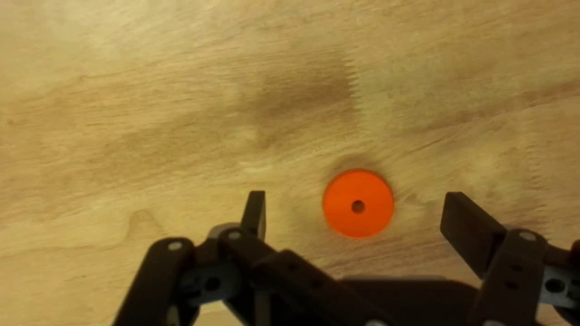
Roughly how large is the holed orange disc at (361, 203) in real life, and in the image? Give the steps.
Actual size ≈ 3.7 cm
Opposite edges: (322, 203), (394, 203)
Apparent size = 394 - 322 = 72 px
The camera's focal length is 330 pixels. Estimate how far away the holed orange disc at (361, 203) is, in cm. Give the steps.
Distance = focal length * actual size / apparent size = 330 * 3.7 / 72 = 17.0 cm
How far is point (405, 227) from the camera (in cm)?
18.3
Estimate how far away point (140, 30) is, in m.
0.181
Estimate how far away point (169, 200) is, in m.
0.193
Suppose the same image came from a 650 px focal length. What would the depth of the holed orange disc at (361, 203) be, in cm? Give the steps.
Distance = focal length * actual size / apparent size = 650 * 3.7 / 72 = 33.4 cm
